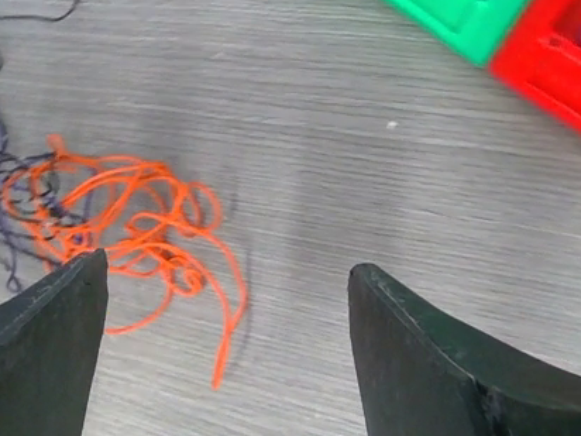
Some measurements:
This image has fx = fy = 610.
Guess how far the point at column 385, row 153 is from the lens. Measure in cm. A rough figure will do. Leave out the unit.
28

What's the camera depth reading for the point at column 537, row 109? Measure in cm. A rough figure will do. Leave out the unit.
27

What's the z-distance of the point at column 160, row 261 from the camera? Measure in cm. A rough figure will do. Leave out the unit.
31

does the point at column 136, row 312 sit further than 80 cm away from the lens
no

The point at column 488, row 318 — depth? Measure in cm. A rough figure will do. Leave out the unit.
27

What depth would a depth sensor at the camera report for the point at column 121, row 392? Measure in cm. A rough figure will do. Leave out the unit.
32

